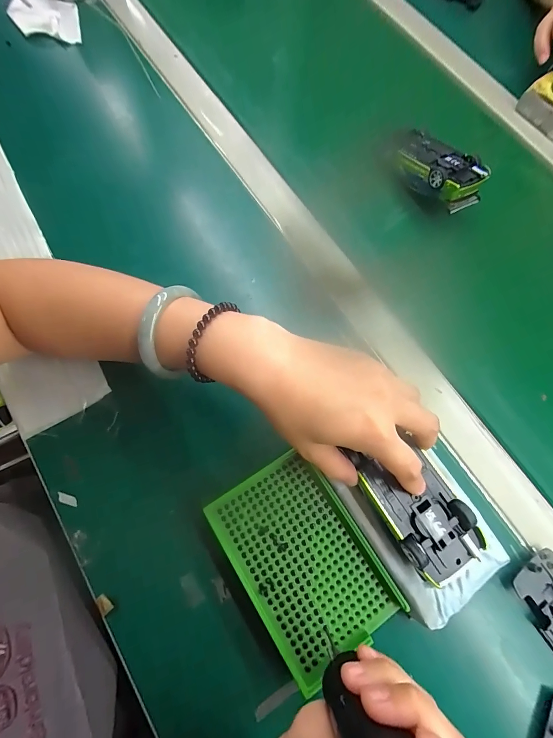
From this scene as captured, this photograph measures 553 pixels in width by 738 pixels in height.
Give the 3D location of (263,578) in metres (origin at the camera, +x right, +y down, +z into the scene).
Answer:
(-0.010, 0.154, 0.248)

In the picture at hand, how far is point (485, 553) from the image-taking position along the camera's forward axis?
247 mm

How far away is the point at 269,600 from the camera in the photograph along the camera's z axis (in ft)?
0.803

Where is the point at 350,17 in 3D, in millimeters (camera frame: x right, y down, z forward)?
(129, -610, 586)

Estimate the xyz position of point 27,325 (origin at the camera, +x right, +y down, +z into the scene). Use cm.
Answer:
(-18.9, -3.3, 25.6)

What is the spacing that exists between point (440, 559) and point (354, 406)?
13.3 cm

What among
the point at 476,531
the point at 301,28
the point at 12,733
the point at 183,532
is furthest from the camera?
the point at 301,28

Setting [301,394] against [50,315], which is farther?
[50,315]

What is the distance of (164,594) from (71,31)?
680 mm

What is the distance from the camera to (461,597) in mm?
239

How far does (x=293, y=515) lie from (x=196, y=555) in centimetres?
8.1

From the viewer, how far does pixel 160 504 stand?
0.273 metres

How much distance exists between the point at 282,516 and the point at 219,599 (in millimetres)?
76

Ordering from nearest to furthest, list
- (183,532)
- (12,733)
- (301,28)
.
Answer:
(12,733) < (183,532) < (301,28)

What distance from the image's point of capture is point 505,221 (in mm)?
536

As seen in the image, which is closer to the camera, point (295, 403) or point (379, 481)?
point (295, 403)

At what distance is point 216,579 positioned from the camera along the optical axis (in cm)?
25.8

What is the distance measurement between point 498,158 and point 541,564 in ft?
1.952

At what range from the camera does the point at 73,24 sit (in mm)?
448

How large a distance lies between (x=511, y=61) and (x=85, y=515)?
80.8 cm

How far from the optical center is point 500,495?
11.47 inches

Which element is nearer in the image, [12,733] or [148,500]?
[12,733]

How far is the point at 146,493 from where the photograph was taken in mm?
276
